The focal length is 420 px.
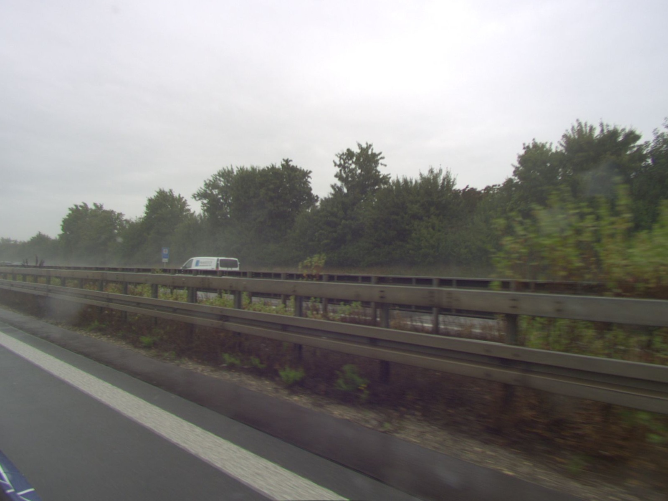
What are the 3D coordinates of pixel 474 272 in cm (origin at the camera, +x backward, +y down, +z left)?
(-2886, 143, -958)

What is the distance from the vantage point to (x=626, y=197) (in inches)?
951

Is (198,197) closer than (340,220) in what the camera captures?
No

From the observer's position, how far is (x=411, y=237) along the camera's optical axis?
32588 mm

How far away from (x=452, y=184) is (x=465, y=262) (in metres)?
6.78

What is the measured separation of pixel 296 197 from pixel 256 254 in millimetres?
7105

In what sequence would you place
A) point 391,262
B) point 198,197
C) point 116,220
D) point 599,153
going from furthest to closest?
point 116,220
point 198,197
point 391,262
point 599,153

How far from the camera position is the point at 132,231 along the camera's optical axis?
208ft

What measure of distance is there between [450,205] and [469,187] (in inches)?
106

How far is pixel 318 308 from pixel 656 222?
78.0ft

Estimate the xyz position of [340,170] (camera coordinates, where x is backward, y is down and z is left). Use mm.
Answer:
(-39545, -7387, -597)

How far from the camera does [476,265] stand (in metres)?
28.9

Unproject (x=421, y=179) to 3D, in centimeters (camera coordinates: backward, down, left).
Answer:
(-3411, -561, -708)

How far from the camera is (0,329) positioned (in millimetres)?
8696

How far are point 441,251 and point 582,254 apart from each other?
8.67 metres

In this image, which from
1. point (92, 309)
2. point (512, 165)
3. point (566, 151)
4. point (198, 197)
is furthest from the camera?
point (198, 197)

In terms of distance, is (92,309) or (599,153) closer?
(92,309)

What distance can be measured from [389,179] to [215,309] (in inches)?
1248

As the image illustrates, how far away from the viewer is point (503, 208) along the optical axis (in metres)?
28.8

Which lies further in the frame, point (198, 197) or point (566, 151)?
point (198, 197)

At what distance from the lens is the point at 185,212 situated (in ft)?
198

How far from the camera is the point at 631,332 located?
3.15 meters

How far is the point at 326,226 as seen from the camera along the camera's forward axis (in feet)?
121
